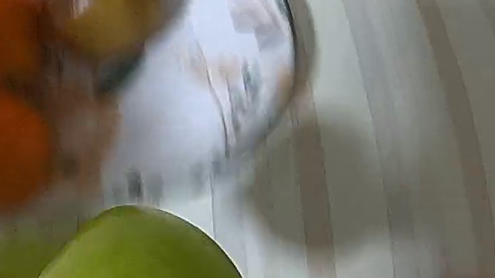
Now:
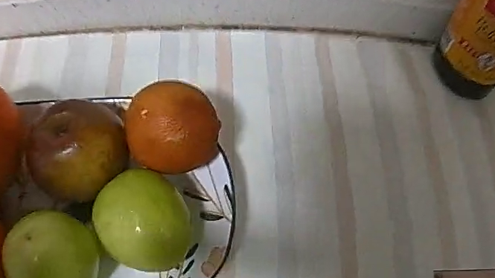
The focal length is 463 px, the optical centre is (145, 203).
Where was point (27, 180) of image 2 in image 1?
[63, 59]
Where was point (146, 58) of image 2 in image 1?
out of view
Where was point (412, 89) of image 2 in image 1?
out of view
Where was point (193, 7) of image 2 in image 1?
out of view
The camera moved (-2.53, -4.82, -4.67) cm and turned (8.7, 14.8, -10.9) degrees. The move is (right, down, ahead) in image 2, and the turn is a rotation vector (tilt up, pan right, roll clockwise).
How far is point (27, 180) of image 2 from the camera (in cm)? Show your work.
Same point in image 1: (63, 59)
Lens distortion: too large to triangulate
Depth ≈ 31.4 cm
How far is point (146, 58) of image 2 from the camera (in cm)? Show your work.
Same point in image 1: out of view, so can't triangulate
Depth ≈ 35.6 cm
